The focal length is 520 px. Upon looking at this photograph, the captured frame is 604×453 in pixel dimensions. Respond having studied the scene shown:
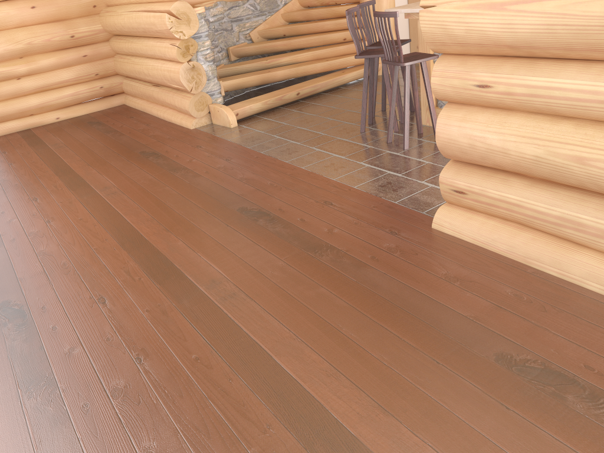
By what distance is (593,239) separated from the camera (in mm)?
2866

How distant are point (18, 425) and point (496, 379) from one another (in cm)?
232

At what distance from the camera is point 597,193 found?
289cm

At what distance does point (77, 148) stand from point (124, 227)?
10.6 ft

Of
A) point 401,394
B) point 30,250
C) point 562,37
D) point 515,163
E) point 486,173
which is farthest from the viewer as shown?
point 30,250

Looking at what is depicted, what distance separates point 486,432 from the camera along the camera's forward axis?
2162 millimetres

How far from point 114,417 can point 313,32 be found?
24.6 ft

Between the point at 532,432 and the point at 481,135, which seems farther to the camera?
the point at 481,135

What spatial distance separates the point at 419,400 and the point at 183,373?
1223mm

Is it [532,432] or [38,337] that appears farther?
[38,337]

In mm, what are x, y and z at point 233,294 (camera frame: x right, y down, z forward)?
(-442, 439, 3367)

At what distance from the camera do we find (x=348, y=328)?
9.50ft

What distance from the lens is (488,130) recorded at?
3.16m

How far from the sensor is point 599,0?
2382 millimetres

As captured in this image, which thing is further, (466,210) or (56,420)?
(466,210)

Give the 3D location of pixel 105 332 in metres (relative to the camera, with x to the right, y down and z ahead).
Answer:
(-1.20, 0.65, 3.19)

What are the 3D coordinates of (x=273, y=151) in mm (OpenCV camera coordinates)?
(-315, -845, 5876)

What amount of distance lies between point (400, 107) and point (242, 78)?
2.68 meters

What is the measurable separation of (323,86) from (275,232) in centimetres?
446

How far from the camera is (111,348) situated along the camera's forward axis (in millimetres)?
3042

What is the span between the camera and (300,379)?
2592mm

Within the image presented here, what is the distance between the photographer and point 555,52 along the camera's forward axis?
2.72m

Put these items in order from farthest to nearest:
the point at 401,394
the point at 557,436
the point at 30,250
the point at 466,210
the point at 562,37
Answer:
the point at 30,250, the point at 466,210, the point at 562,37, the point at 401,394, the point at 557,436
